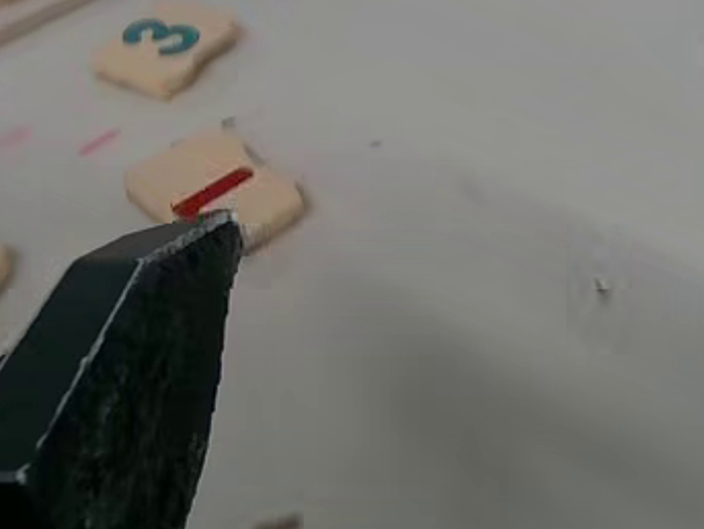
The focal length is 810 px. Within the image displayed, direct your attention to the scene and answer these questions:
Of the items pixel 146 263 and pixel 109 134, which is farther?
pixel 109 134

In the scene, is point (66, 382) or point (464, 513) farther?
point (464, 513)

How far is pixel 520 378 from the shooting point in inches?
5.99

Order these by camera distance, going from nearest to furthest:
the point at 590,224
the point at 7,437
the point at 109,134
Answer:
the point at 7,437, the point at 590,224, the point at 109,134

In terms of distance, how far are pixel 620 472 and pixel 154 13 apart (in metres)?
0.180

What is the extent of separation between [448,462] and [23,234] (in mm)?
104

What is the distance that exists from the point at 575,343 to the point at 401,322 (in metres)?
0.035

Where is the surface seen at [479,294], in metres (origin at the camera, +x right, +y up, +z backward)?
(0.027, -0.006, -0.166)

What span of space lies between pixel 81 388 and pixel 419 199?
129 millimetres

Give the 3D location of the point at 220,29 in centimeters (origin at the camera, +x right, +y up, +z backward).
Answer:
(-3.7, 6.6, -22.6)

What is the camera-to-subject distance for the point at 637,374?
0.491ft

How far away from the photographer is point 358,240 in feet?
0.583

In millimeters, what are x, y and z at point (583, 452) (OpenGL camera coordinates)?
(41, -33, -140)

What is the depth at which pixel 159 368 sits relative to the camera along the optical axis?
0.259ft

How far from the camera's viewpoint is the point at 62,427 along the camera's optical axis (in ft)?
0.207

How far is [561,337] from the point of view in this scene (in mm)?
158

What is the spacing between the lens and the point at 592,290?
165 mm

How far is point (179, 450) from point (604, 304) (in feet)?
0.344

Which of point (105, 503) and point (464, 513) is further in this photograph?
point (464, 513)

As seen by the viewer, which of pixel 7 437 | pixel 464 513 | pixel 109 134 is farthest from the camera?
pixel 109 134

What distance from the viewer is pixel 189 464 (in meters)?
0.088

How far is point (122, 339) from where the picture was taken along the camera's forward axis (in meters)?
0.071

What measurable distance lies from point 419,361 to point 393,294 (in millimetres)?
18
